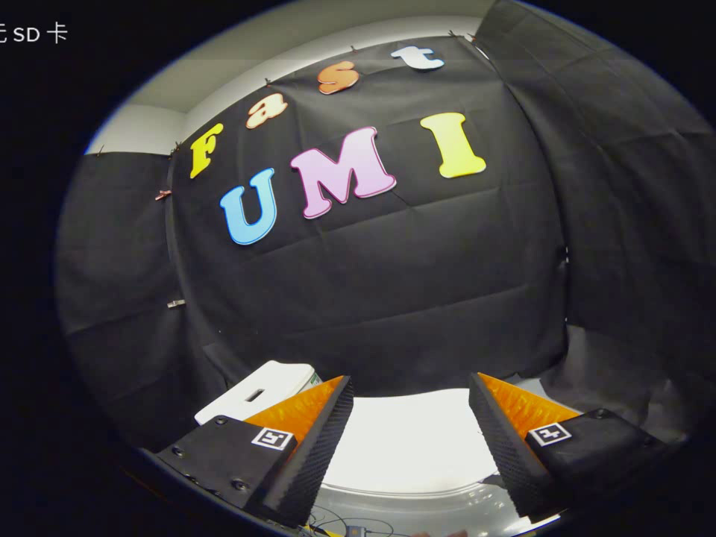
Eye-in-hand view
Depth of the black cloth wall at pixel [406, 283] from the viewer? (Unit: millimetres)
Somewhere near 891 millimetres.
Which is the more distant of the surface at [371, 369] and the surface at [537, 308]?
The surface at [371, 369] is further away.
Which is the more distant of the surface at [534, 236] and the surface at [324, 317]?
The surface at [324, 317] is the farther one.
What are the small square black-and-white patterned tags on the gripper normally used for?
They are normally used as markers that a camera can detect to track position.
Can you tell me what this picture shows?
A fisheye view shows two black and orange gripper fingers over a white surface, with colorful letters spelling "Fast UMI" on a black backdrop.
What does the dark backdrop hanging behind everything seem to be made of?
It seems to be made of fabric, as it has creases and folds.
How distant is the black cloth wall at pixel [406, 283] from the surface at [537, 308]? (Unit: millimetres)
About 568 millimetres.
